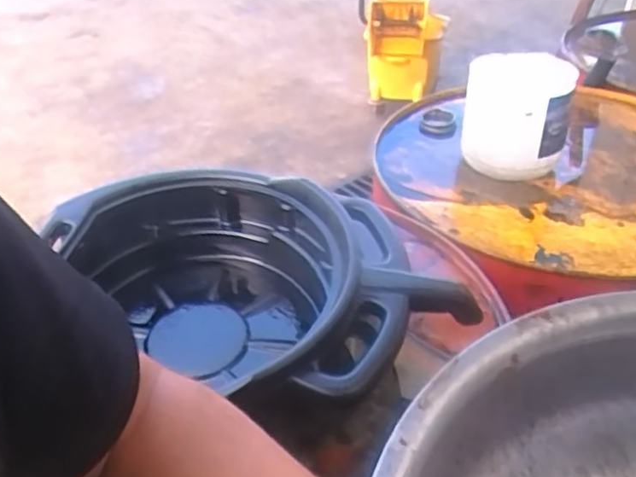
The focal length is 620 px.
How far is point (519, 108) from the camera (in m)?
0.888
